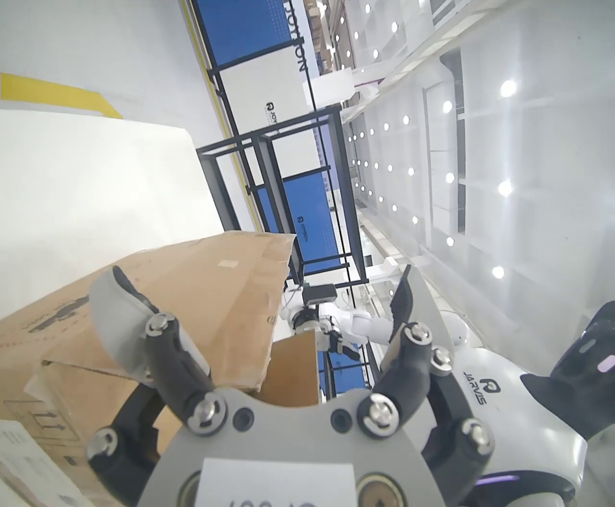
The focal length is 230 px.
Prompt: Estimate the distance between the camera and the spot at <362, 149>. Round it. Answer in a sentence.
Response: The spot at <362, 149> appears at a camera distance of 20 ft.

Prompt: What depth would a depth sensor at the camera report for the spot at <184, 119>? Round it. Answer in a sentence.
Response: In camera coordinates, the spot at <184, 119> has a depth of 6 ft.

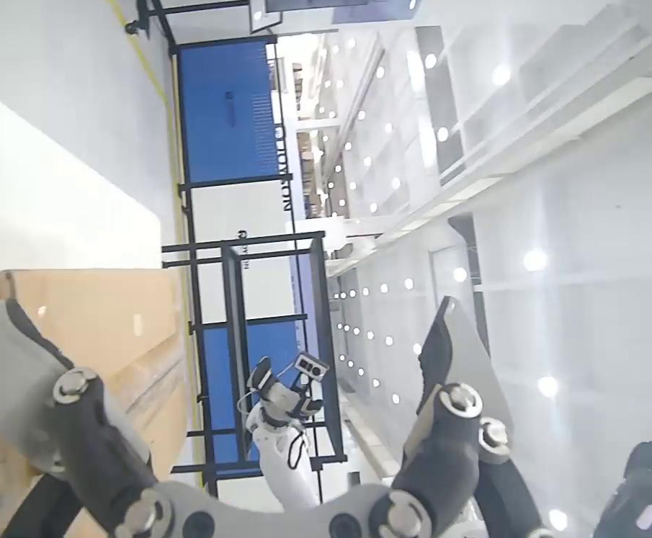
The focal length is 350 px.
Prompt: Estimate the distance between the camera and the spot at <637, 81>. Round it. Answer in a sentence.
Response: The spot at <637, 81> appears at a camera distance of 12 ft.

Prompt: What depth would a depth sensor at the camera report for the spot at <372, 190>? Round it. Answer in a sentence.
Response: In camera coordinates, the spot at <372, 190> has a depth of 21 ft.

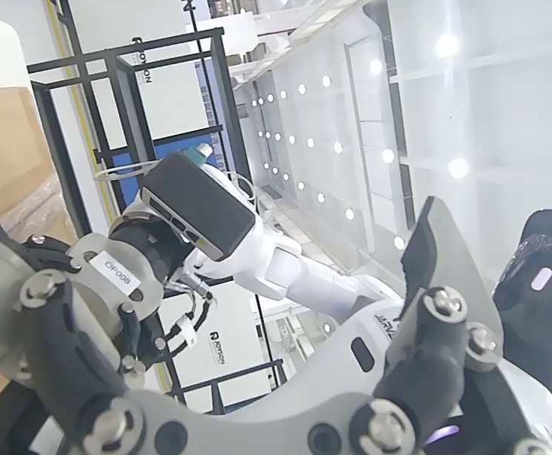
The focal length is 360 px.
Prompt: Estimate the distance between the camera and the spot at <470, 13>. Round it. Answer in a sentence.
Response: The spot at <470, 13> appears at a camera distance of 13 ft.

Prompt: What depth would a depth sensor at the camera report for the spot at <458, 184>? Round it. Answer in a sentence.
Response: In camera coordinates, the spot at <458, 184> has a depth of 15 ft.

